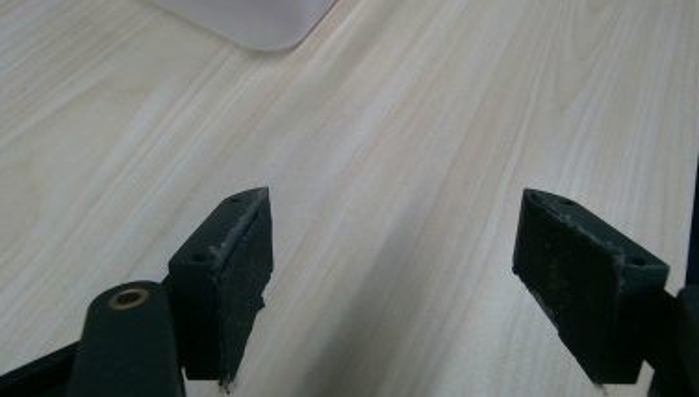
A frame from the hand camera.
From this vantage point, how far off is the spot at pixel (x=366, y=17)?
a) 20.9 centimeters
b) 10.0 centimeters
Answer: a) 20.9 centimeters
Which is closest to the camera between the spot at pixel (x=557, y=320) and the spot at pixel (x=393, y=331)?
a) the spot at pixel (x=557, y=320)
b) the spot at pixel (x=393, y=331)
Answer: a) the spot at pixel (x=557, y=320)
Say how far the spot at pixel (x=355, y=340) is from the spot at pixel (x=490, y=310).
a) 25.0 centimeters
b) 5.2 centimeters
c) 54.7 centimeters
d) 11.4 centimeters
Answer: b) 5.2 centimeters
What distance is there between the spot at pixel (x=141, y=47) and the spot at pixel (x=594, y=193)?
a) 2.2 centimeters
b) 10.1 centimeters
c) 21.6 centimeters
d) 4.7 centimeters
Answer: c) 21.6 centimeters
